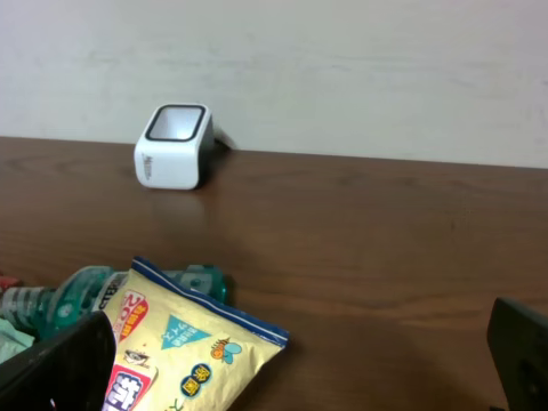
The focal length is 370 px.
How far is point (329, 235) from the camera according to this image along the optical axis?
0.416 meters

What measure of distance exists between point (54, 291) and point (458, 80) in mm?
543

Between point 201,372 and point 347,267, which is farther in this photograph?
point 347,267

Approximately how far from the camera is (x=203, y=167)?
52.5 cm

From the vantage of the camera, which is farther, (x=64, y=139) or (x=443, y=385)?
(x=64, y=139)

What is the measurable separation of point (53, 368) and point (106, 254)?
35.1 centimetres

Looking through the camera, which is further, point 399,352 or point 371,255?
point 371,255

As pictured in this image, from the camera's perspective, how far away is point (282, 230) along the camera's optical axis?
1.403 ft

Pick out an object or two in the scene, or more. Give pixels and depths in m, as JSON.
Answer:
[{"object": "plain off-white wall", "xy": [388, 69], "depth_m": 0.521}]

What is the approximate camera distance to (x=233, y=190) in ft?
1.679

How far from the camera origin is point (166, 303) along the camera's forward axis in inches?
9.89

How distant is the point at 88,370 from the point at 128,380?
0.477 ft

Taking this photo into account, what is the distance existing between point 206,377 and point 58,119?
623 millimetres

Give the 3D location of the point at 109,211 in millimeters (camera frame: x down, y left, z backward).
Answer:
(8, 205, -472)

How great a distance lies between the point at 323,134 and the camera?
58.8cm

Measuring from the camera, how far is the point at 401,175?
54.0 cm

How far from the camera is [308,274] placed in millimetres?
361

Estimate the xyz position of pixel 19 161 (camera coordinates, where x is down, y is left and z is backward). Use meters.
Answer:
(-0.070, 0.404, -0.606)
